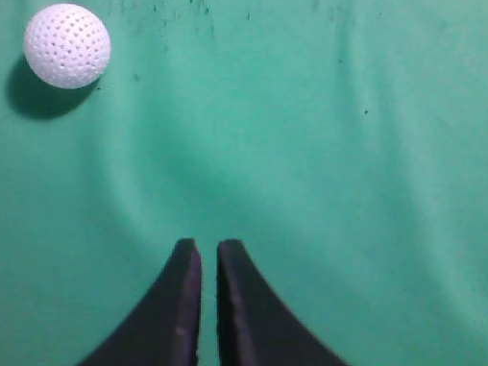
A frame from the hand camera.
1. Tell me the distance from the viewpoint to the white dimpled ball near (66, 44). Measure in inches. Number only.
8.5
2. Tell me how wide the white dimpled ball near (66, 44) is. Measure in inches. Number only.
1.5
